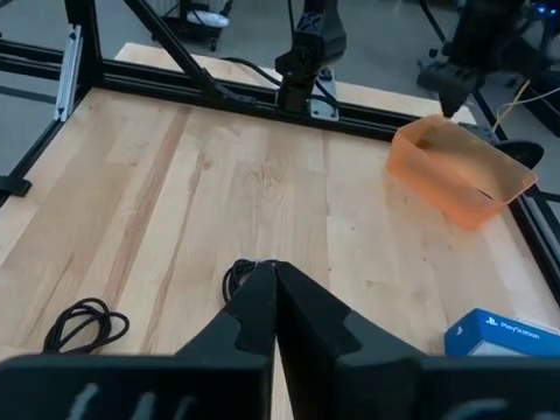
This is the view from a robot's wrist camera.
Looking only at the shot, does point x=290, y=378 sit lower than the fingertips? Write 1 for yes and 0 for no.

1.

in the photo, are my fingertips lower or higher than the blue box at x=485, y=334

Higher.

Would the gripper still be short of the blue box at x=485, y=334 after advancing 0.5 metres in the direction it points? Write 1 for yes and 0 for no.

0

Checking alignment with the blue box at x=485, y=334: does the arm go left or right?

Right.

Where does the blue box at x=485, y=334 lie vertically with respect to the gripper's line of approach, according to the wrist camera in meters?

Down by 0.18 metres.

